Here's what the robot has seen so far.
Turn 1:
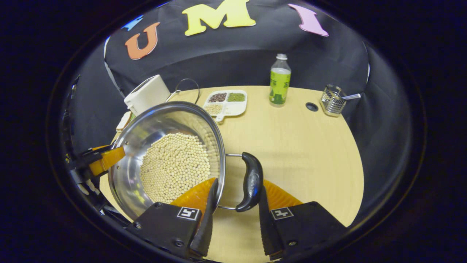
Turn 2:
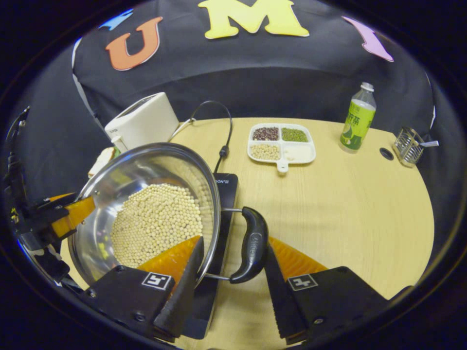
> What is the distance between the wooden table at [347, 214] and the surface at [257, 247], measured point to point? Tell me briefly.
About 22.3 centimeters, straight-line.
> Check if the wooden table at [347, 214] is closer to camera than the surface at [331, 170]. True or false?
True.
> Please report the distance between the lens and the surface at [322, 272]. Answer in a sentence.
That's 6.6 centimeters.
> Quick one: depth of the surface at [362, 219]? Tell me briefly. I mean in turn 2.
Roughly 20.7 centimeters from the viewpoint.
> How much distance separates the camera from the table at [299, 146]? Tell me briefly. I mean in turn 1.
29.0 centimeters.
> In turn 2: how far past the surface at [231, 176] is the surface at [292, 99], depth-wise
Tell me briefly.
Estimated 22.4 centimeters.
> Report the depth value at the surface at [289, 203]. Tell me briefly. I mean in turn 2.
26.5 centimeters from the camera.
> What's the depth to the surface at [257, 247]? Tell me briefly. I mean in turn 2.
Looks like 11.1 centimeters.
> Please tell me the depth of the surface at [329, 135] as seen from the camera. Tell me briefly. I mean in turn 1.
About 29.1 centimeters from the camera.
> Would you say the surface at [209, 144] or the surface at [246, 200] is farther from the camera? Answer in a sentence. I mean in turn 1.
The surface at [209, 144] sits farther back.
